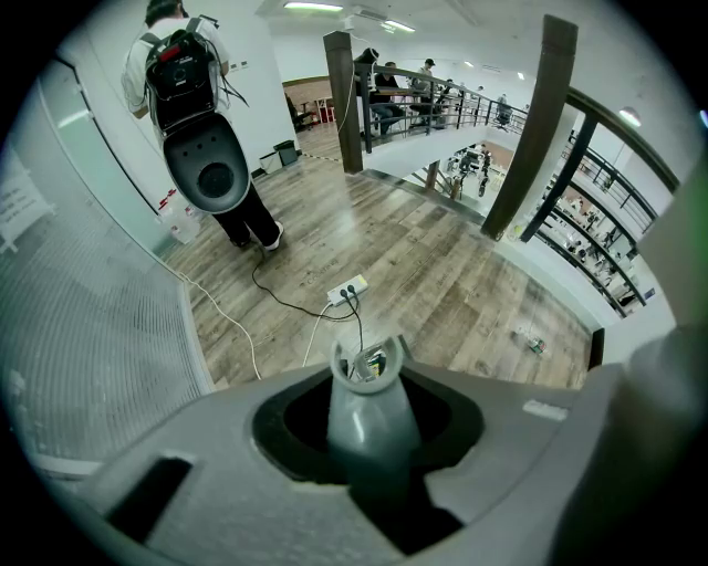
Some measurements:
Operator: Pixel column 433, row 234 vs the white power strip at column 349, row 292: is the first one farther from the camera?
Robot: Yes.
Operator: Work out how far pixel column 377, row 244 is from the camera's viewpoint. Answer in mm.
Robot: That's 1019 mm.
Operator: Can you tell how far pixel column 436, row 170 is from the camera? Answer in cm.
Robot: The camera is 273.9 cm from pixel column 436, row 170.
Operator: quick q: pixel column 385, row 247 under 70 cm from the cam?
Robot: No.
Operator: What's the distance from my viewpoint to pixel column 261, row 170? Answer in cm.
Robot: 190.8 cm.
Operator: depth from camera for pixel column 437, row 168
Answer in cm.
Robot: 270.6 cm.
